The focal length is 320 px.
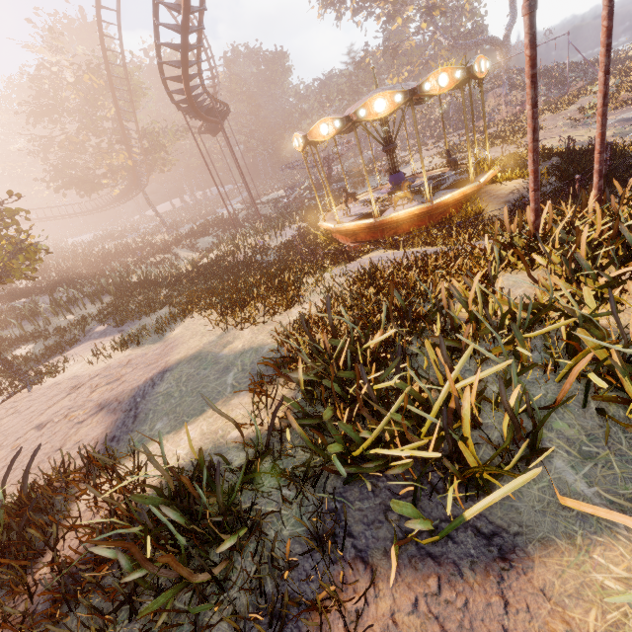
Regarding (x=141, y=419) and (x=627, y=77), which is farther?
(x=627, y=77)

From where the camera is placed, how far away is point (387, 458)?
3.30m

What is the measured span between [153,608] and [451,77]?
13.5m

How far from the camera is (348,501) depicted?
3.18m

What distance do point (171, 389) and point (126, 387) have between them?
1.55m

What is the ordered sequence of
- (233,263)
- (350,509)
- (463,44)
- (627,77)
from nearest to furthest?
(350,509), (233,263), (627,77), (463,44)

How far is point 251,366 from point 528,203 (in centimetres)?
990

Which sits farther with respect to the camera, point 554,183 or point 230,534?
point 554,183

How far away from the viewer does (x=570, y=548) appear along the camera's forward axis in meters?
2.32

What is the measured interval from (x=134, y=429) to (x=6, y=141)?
75954 mm

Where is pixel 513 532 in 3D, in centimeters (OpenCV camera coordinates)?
(156, 172, 251)

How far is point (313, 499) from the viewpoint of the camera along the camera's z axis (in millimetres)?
3322

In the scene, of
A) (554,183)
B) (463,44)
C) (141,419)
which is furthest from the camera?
(463,44)

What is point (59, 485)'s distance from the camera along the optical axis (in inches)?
194

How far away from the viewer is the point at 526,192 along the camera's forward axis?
10.9 m

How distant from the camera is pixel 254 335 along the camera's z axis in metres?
7.19

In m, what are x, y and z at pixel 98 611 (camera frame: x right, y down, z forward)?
(-2.04, 2.78, 2.97)

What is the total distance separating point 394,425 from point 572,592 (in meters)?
1.64

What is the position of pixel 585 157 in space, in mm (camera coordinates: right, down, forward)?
(10691, -6297, 12555)

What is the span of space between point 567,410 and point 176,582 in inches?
167

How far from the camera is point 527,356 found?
13.1 feet

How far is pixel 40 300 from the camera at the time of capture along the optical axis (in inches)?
785

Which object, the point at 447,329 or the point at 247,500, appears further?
the point at 447,329
